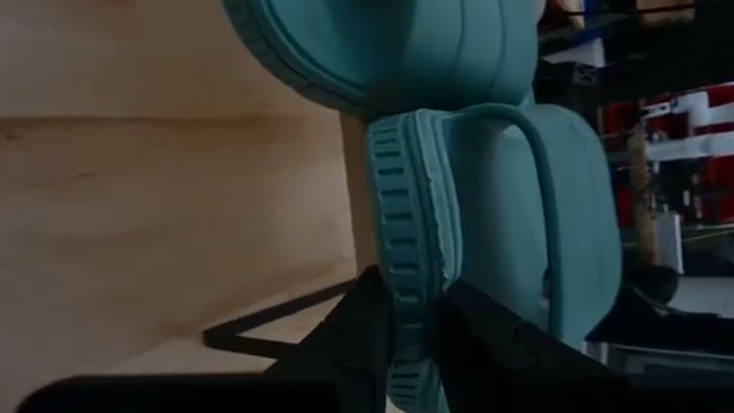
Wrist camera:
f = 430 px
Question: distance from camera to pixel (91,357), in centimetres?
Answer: 22.8

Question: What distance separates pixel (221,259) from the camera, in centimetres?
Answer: 29.9

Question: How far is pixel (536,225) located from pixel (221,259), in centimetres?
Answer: 22.9

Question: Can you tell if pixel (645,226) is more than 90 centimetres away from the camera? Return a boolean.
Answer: True

